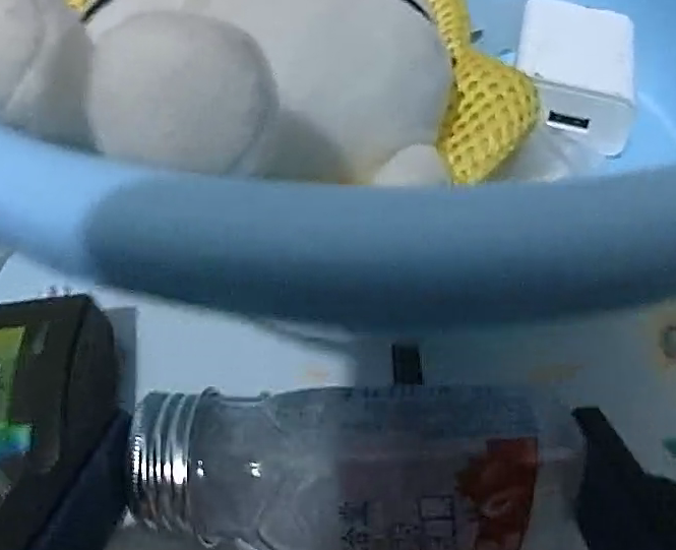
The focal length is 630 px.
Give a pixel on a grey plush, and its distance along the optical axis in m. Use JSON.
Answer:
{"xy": [244, 56], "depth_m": 0.073}

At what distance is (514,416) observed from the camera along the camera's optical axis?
0.10 meters

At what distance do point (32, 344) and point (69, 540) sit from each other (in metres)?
0.07

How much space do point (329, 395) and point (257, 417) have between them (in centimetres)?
1.3

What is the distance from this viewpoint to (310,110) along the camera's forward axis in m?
0.10

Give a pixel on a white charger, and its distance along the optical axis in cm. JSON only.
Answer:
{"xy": [574, 71], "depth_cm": 16.5}

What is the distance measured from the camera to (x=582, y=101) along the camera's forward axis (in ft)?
0.54

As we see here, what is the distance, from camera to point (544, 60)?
0.17m

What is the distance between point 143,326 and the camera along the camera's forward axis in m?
0.16

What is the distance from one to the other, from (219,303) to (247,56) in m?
0.03

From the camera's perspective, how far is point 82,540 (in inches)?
3.39

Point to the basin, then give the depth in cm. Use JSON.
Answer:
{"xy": [457, 259], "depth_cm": 5.3}

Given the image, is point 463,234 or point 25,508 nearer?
point 463,234

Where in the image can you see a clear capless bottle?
(346, 493)

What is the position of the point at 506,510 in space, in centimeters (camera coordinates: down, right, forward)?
(4.0, 2.8, 9.6)

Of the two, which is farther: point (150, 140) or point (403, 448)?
point (403, 448)

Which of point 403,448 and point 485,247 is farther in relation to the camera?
point 403,448

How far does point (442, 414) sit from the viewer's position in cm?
10.2

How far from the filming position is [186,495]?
0.10 metres

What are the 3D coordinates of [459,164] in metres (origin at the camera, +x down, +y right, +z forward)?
(-0.021, 0.024, 0.118)

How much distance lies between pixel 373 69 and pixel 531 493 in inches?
2.99
